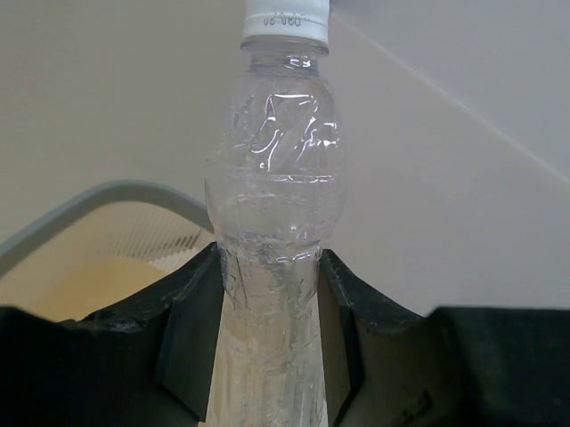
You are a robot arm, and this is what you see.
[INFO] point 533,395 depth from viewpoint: 2.9 cm.
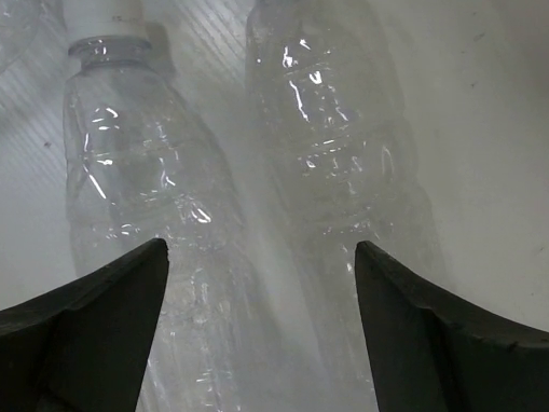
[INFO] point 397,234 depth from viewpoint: 21.7 cm.
